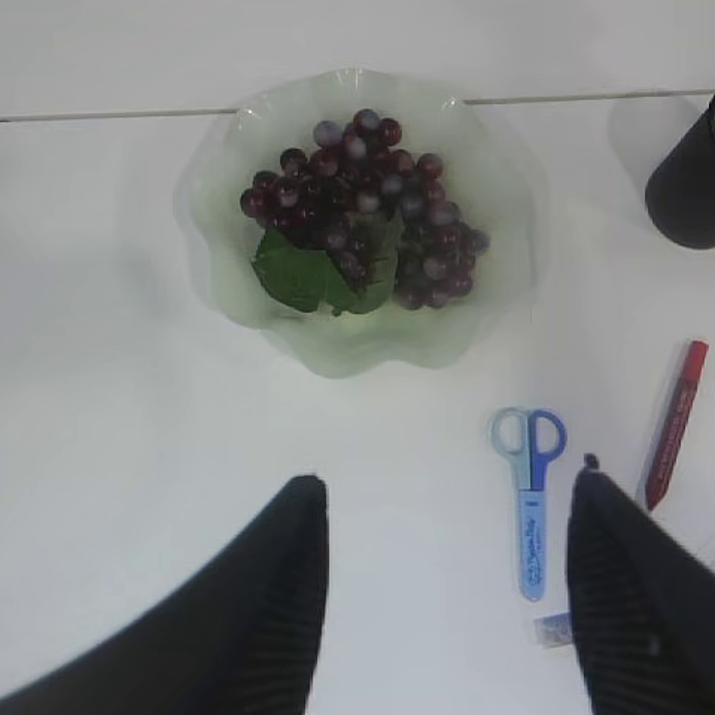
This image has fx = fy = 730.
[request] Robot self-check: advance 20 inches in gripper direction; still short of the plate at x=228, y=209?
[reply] No.
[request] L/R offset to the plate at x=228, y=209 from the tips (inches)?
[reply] Left by 5.4 inches.
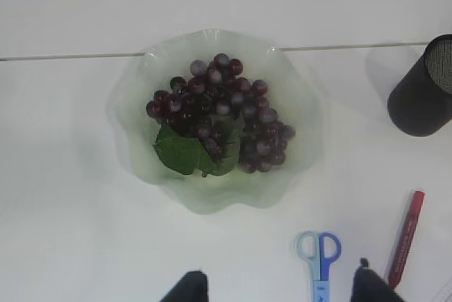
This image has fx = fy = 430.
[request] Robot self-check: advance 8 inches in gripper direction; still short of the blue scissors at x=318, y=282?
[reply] Yes.
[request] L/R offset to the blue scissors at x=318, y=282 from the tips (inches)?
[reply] Right by 1.9 inches.
